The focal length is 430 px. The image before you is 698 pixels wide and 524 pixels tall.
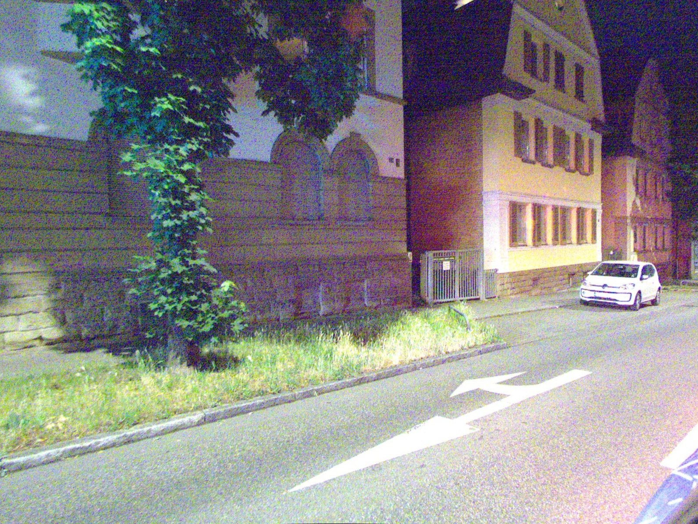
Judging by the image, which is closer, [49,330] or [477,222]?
[49,330]

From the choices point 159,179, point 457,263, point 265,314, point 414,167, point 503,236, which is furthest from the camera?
point 414,167

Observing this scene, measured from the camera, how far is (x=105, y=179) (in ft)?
22.0

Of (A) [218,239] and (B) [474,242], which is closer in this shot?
(A) [218,239]

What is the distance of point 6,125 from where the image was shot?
5928 millimetres

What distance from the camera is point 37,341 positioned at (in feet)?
20.3

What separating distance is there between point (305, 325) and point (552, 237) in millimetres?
12809

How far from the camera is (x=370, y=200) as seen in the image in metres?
10.7

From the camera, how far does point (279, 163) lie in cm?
884

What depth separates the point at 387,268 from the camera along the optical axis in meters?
11.0

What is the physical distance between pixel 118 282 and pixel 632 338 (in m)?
9.38

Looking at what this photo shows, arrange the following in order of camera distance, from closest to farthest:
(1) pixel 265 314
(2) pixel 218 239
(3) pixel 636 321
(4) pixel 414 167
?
(2) pixel 218 239
(1) pixel 265 314
(3) pixel 636 321
(4) pixel 414 167

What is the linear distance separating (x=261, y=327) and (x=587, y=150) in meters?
18.1

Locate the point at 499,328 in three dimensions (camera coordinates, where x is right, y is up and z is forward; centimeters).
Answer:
(323, -136, 936)

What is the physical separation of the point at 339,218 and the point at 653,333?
22.9 feet

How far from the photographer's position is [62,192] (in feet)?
20.8

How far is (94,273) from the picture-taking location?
6.64 meters

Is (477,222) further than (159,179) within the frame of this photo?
Yes

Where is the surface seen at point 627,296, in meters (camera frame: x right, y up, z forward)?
(8.46, -1.01, 13.38)

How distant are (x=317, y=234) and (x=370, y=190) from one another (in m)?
2.03

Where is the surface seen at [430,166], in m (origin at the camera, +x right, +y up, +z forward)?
(3.16, 3.55, 16.79)

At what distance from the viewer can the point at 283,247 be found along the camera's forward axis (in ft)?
29.4

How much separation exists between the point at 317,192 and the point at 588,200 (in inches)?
591
